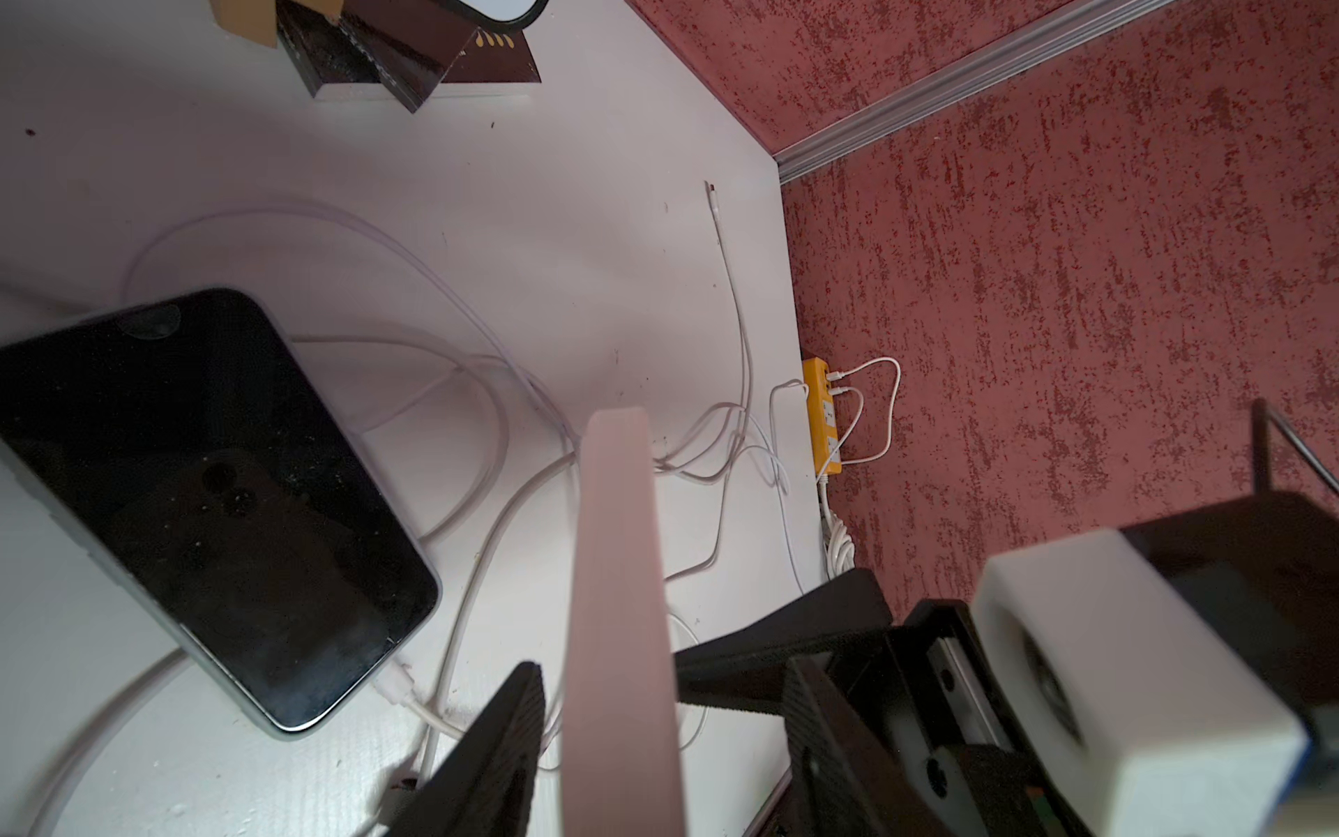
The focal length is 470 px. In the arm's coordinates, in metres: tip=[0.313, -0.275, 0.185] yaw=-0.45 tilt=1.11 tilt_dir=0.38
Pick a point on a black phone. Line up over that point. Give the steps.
Black phone: at (217, 494)
Where the gripper would land: (340, 613)
Gap right in the image ≈ -0.045 m
Gap up in the image ≈ 0.042 m
Image right, in the arm's axes = (cos(yaw), sin(yaw)) = (cos(-0.45), sin(-0.45)) = (0.900, -0.435)
Image up, in the arm's axes = (-sin(yaw), cos(yaw)) = (0.435, 0.900)
Move = gap right × image right + gap up × image up = -0.045 × (0.900, -0.435) + 0.042 × (0.435, 0.900) = (-0.022, 0.057) m
Target = tip + move = (0.313, -0.275) + (-0.022, 0.057) = (0.291, -0.218) m
Distance to move = √((-0.022)² + 0.057²) = 0.061 m
Lined up before the move (within 0.02 m)? 0.061 ≥ 0.02, so no
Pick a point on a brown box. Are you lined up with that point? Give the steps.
Brown box: at (406, 50)
Where the gripper would land: (340, 613)
Gap right in the image ≈ -0.014 m, ignoring height (the point only appears right of the landing spot because of the viewpoint)
Gap up in the image ≈ 0.243 m
Image right, in the arm's axes = (cos(yaw), sin(yaw)) = (cos(-0.45), sin(-0.45)) = (0.900, -0.435)
Image up, in the arm's axes = (-sin(yaw), cos(yaw)) = (0.435, 0.900)
Move = gap right × image right + gap up × image up = -0.014 × (0.900, -0.435) + 0.243 × (0.435, 0.900) = (0.093, 0.225) m
Target = tip + move = (0.313, -0.275) + (0.093, 0.225) = (0.406, -0.050) m
Distance to move = √(0.093² + 0.225²) = 0.243 m
Lined up (within 0.02 m)? 0.243 ≥ 0.02, so no
